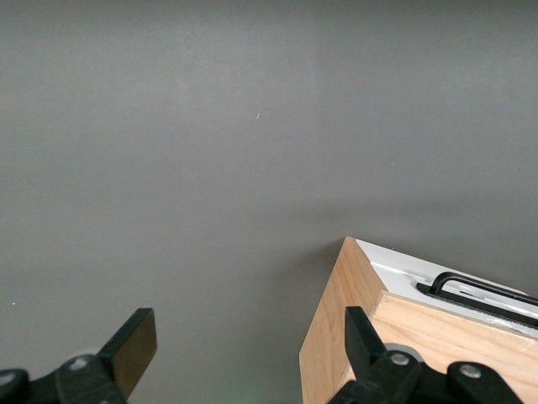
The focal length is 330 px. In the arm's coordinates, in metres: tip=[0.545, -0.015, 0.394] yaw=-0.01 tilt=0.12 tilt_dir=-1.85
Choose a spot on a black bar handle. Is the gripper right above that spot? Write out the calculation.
Black bar handle: at (435, 288)
Where the gripper would land: (273, 195)
Error right in the picture: about 0.212 m
Error up in the picture: about -0.096 m
Picture right, in the arm's axes = (cos(yaw), sin(yaw)) = (cos(-0.01), sin(-0.01)) = (1.000, -0.010)
Picture up, in the arm's axes = (-sin(yaw), cos(yaw)) = (0.010, 1.000)
Move = error right * picture right + error up * picture up = 0.212 * (1.000, -0.010) + (-0.096) * (0.010, 1.000) = (0.211, -0.098) m
Target = tip + move = (0.545, -0.015) + (0.211, -0.098) = (0.756, -0.113) m
Length of the move = sqrt(0.211^2 + (-0.098)^2) = 0.233 m
Lined up (within 0.02 m)? 0.233 >= 0.02, so no
